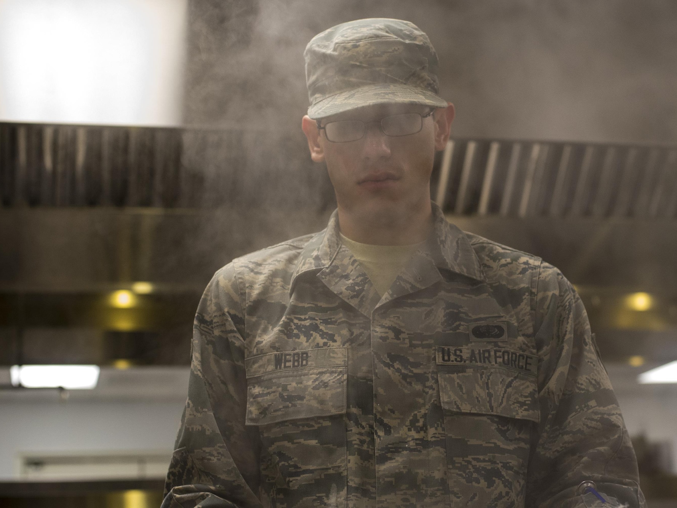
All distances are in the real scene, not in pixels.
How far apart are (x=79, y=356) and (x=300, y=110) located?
1577mm

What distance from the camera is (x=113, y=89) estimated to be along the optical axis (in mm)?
1450

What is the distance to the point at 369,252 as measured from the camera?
1041mm

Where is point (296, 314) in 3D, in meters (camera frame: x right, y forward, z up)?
(-0.06, 0.98, -0.09)

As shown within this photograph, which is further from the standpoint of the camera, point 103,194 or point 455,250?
point 103,194

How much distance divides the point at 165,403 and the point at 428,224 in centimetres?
475

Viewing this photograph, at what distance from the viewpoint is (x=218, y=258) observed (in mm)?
2078

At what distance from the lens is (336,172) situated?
3.18 ft

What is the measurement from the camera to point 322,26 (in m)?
1.29

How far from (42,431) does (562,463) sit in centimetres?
512

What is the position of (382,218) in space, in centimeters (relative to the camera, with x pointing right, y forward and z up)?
(6, 102, 5)

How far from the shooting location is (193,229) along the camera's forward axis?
2.12m

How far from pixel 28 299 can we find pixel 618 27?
2.00 meters

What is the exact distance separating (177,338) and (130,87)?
134cm

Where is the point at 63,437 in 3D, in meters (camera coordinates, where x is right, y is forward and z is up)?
(-2.07, 5.22, -1.38)

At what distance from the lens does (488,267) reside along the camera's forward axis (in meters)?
1.03

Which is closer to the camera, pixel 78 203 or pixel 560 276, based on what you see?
pixel 560 276

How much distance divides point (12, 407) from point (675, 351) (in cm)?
465

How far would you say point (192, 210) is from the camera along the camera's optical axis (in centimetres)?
206

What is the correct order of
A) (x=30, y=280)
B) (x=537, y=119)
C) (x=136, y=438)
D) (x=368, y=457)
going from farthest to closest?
(x=136, y=438) > (x=30, y=280) > (x=537, y=119) > (x=368, y=457)

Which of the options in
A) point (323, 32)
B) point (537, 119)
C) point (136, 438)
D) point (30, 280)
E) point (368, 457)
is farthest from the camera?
point (136, 438)

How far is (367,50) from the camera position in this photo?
98 cm

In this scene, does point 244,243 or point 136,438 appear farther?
point 136,438
